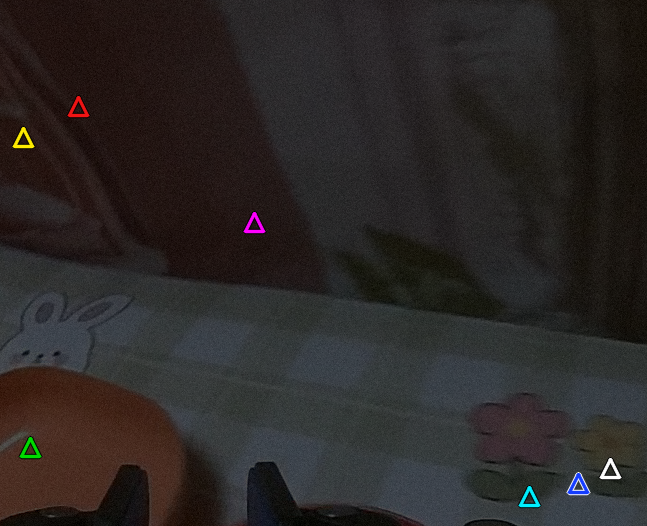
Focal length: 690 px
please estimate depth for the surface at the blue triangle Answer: 26.8 cm
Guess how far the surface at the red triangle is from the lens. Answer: 37.2 cm
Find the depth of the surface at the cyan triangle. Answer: 26.8 cm
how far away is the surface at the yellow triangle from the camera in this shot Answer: 40.0 cm
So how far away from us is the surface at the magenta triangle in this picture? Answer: 41.2 cm
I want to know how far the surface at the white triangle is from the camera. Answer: 27.0 cm
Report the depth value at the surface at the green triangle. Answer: 32.0 cm
